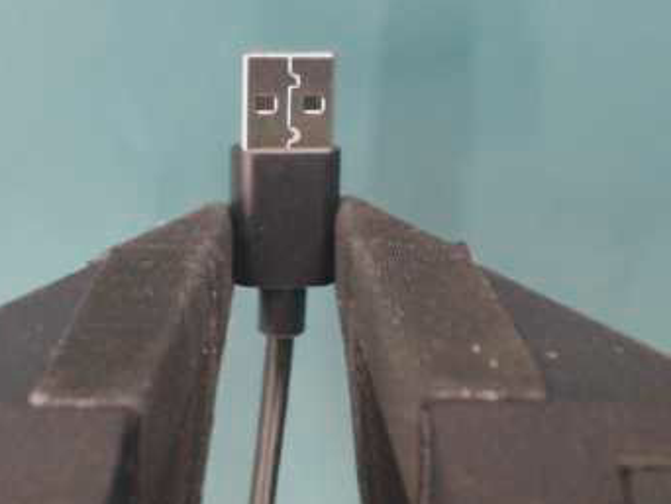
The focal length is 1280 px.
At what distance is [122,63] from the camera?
7.37 inches

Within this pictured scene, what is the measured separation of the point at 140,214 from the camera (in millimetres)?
193

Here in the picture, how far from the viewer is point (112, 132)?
7.46 inches

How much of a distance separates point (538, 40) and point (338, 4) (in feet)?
0.101

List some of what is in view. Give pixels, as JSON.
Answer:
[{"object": "USB cable", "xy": [285, 204]}]

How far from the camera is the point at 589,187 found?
201mm

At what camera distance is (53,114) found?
0.188 meters

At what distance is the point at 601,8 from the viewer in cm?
19.3

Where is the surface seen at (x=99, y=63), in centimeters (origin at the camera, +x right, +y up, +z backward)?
(-3.5, 2.8, -18.7)

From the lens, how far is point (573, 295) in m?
0.207

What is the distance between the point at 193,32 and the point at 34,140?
0.029 meters

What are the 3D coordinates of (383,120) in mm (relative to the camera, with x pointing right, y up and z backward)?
(7, 20, -194)

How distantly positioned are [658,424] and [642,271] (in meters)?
0.123

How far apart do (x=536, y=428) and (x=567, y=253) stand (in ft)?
0.396

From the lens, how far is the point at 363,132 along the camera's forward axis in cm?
19.5
